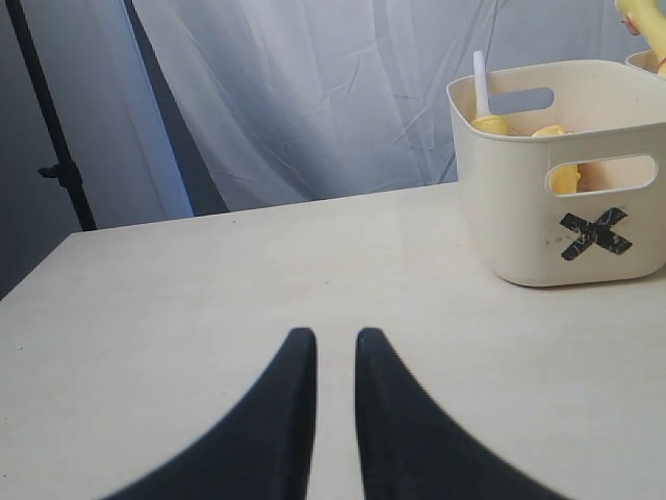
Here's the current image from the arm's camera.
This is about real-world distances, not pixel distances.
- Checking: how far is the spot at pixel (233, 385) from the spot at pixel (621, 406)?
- approx 278 mm
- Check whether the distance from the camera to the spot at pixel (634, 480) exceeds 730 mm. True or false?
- false
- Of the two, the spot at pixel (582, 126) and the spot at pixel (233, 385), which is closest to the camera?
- That's the spot at pixel (233, 385).
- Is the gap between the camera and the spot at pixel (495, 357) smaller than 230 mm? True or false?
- false
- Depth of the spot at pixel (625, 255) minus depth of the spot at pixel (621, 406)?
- 92 mm behind.
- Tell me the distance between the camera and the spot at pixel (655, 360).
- I'd estimate 367 mm.
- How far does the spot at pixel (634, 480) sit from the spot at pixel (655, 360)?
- Around 106 mm, point to point.
